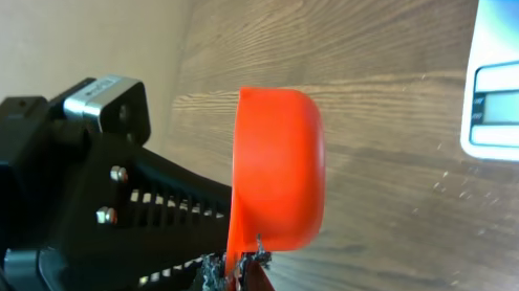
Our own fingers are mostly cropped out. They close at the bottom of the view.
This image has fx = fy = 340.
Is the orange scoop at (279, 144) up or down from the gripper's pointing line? You'd move up.
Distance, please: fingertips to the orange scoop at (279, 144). Around 40 mm to the orange scoop at (279, 144).
